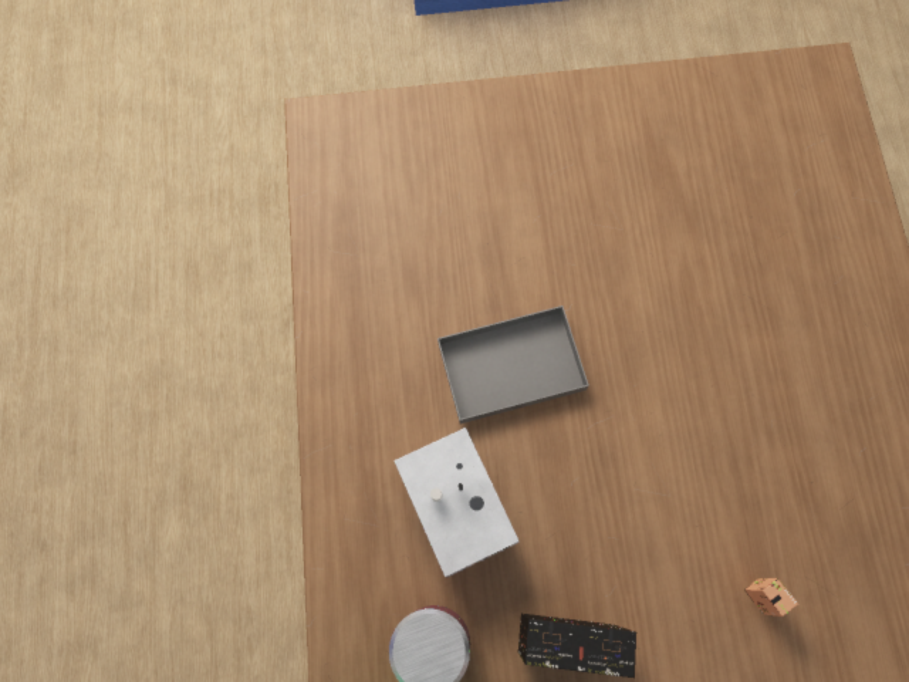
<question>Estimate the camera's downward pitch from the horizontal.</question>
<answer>73°</answer>
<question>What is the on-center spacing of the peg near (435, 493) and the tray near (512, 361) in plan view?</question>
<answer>0.173 meters</answer>
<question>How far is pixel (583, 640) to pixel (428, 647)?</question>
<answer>0.140 meters</answer>
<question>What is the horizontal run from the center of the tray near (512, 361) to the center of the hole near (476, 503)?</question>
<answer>0.166 meters</answer>
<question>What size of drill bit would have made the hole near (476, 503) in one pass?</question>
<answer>0.015 meters</answer>
